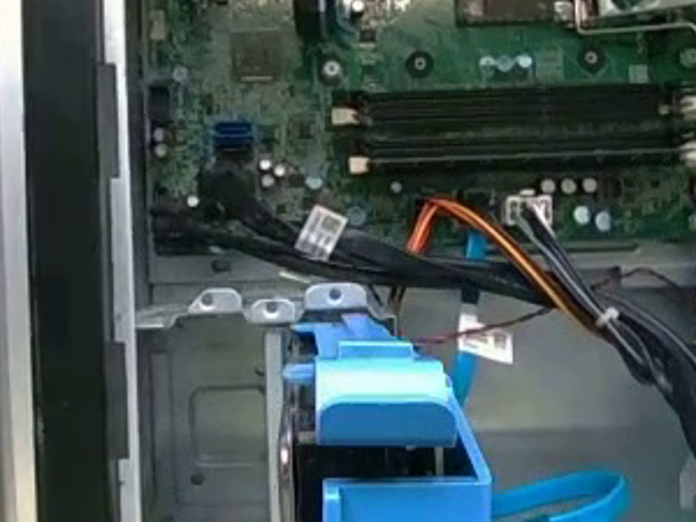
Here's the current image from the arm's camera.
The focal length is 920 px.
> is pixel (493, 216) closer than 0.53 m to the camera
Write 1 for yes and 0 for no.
1
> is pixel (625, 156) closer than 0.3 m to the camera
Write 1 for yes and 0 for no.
0
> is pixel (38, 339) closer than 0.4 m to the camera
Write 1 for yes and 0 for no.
1
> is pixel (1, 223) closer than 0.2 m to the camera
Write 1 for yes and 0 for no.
0
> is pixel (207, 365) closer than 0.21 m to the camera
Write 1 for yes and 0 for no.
0
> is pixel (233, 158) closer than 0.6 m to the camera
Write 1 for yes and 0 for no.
1
